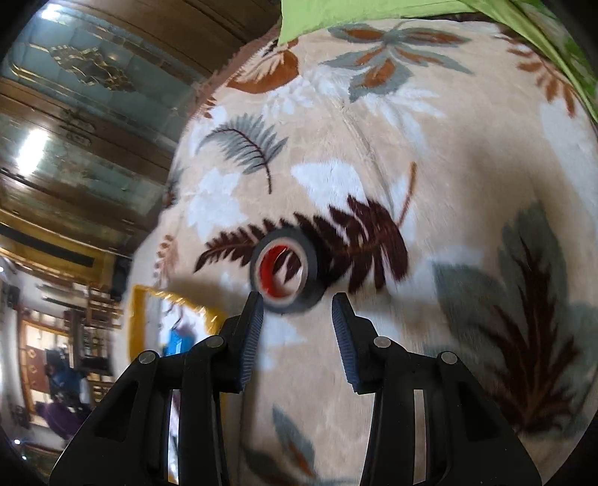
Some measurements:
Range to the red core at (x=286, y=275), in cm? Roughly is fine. 17 cm
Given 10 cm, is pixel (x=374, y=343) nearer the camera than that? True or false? true
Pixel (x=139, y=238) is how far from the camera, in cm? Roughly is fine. 185 cm
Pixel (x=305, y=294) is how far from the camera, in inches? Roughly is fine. 6 in
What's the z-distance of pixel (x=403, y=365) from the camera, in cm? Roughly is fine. 6 cm
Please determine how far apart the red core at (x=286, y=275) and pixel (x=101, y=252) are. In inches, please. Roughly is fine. 110 in
